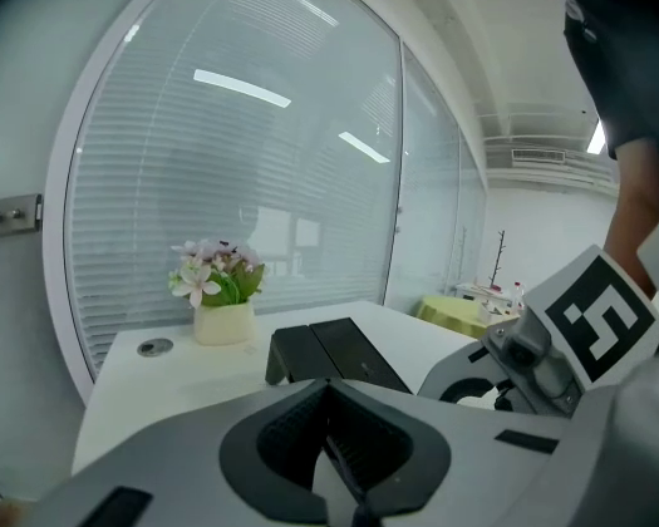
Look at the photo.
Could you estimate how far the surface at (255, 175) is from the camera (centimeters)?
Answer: Its depth is about 44.1cm.
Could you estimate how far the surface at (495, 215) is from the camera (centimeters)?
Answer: Approximately 250.2cm.
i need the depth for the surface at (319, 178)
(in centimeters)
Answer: Roughly 56.2cm.
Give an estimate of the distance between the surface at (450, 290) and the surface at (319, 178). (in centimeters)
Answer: Best guess: 165.2cm.
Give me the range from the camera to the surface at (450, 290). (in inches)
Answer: Close to 63.7in.
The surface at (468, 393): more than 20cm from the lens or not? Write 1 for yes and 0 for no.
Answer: 0
